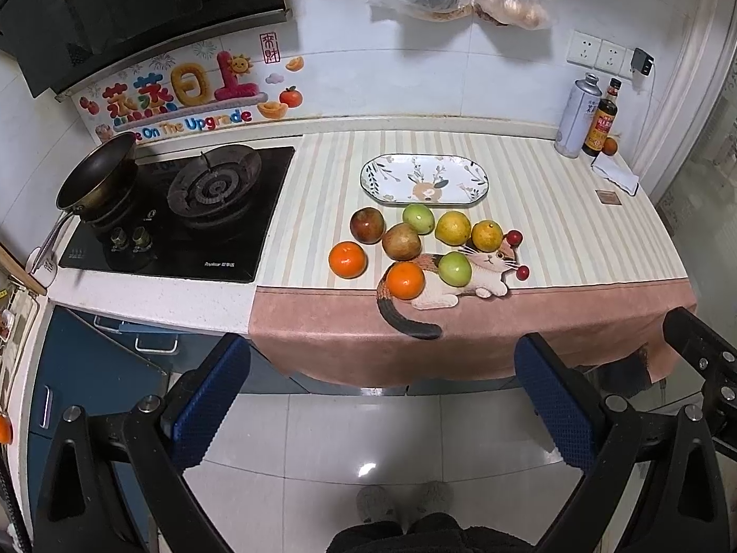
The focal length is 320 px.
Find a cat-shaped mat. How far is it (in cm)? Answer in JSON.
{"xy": [476, 282], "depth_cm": 55.7}
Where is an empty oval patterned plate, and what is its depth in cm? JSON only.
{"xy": [425, 179], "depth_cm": 71.1}
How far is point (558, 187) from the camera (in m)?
0.71
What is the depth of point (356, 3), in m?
0.57
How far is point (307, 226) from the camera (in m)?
0.65
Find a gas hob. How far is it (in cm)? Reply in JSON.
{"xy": [185, 215], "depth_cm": 61.7}
